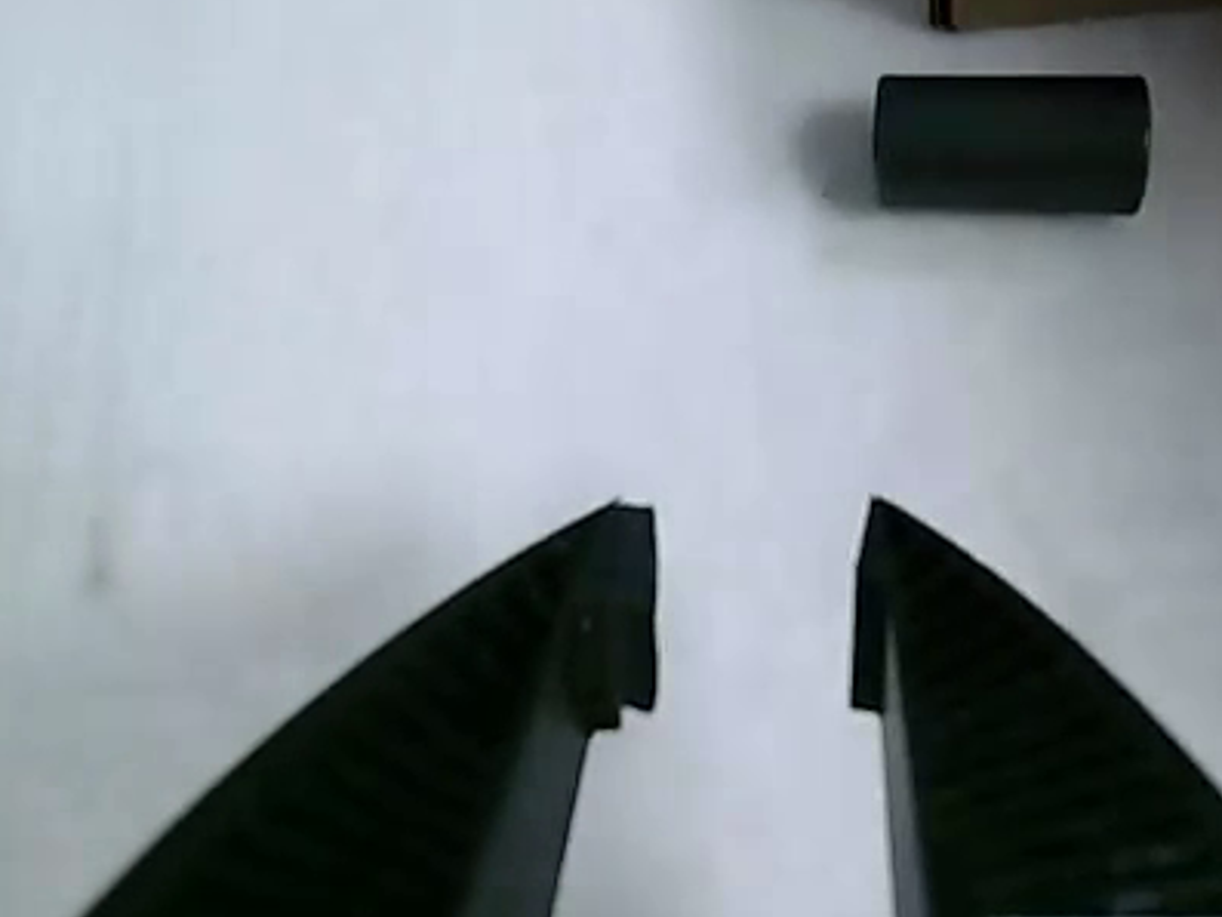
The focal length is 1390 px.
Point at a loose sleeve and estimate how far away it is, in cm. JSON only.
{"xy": [1014, 143], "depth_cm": 17.9}
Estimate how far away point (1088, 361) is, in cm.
17.8
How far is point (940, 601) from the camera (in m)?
0.119
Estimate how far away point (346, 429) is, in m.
0.185
